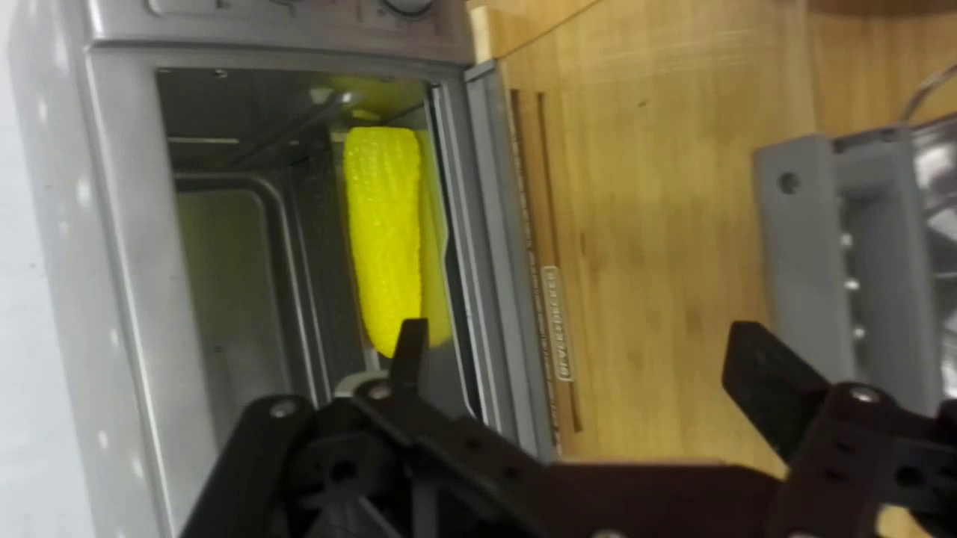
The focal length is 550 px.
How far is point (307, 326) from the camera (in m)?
0.500
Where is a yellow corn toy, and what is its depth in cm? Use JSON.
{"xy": [383, 161], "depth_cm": 34.8}
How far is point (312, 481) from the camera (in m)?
0.109
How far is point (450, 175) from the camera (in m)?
0.326
